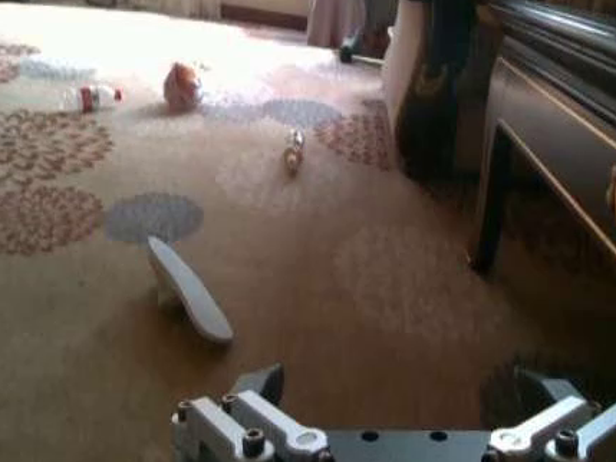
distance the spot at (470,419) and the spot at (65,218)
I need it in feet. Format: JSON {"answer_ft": 3.3}
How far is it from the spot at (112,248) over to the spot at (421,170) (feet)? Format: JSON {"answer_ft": 3.2}
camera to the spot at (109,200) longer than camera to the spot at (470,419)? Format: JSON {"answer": true}
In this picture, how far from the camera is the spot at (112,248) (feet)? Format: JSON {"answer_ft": 3.7}
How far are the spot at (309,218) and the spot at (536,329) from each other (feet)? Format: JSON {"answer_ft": 2.1}
